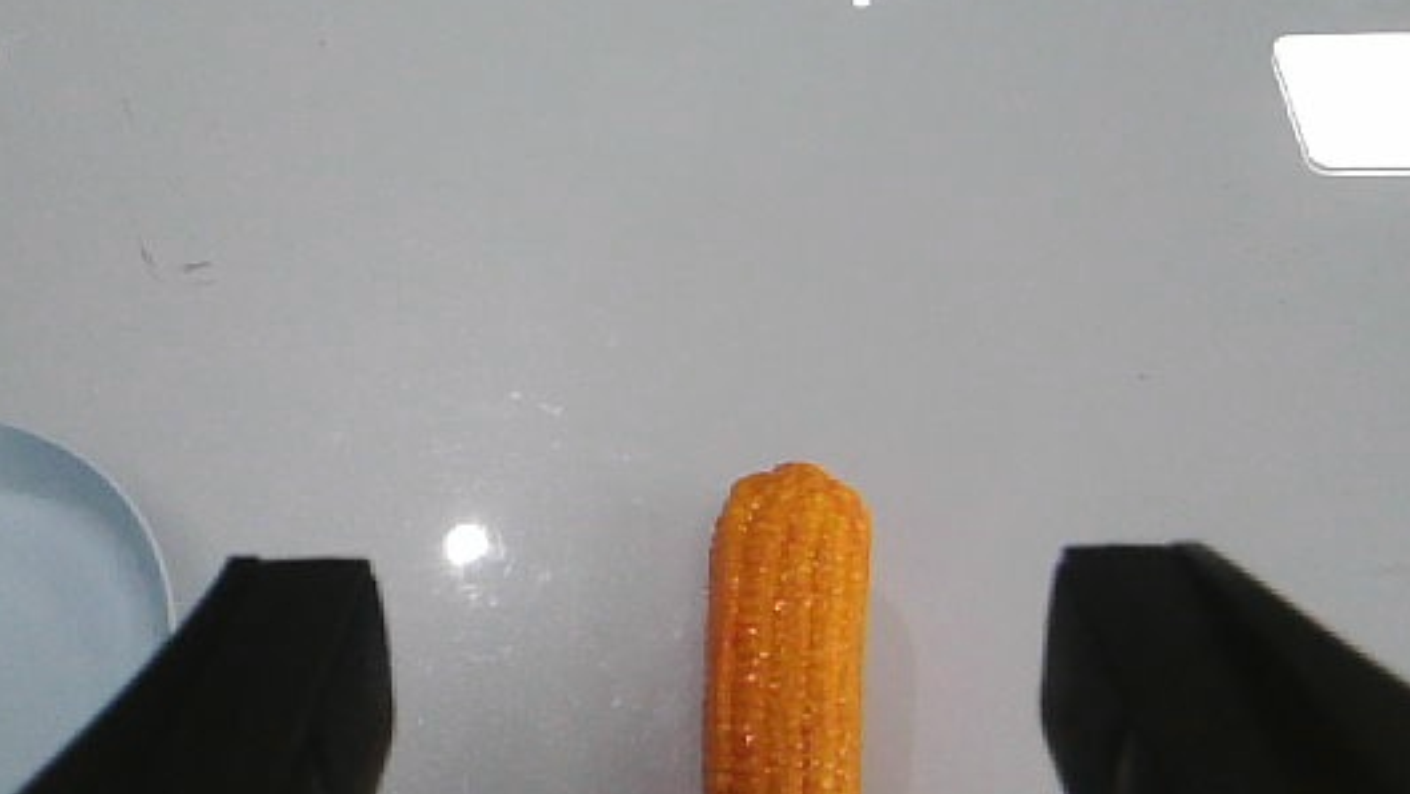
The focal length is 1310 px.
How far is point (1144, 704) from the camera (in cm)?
9.3
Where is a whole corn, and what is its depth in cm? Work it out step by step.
Location: (787, 566)
Opposite edges: (704, 711), (859, 716)
Apparent span = √((859 - 704)² + (716 - 711)²) = 155 px
True span ≈ 4.0 cm
Distance from the camera = focal length · true span / apparent span = 1310 · 4.0 / 155 = 33.8 cm
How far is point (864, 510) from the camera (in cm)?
38.2
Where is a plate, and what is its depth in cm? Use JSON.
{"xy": [6, 584], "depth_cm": 42.0}
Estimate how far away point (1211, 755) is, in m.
0.087
